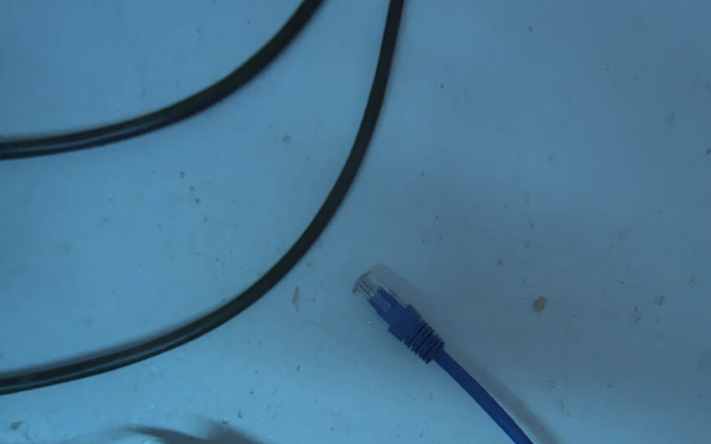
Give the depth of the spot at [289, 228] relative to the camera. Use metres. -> 0.185 meters
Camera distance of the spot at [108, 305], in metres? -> 0.177 meters
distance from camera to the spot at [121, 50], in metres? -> 0.190 meters
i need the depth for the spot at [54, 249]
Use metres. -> 0.179 meters
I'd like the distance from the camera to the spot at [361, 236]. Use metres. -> 0.186 meters
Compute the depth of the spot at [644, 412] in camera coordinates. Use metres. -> 0.183 meters
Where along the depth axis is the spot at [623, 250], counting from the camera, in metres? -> 0.192 meters
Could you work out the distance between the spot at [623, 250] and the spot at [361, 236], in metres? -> 0.126 meters
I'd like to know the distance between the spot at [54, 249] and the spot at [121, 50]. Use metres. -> 0.077 meters
